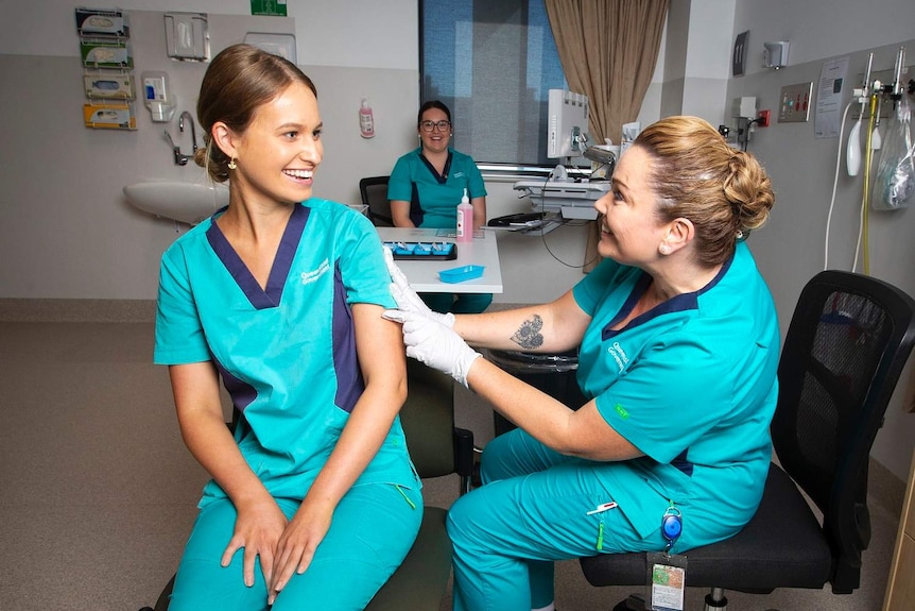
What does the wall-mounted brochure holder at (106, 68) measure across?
0.24 m
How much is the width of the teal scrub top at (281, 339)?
0.50 m
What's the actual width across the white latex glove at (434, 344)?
0.09 m
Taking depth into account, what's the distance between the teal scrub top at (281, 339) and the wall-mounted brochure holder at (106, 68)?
2.94 m
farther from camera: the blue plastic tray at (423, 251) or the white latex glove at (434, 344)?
the blue plastic tray
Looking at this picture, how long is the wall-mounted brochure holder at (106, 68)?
0.56 m
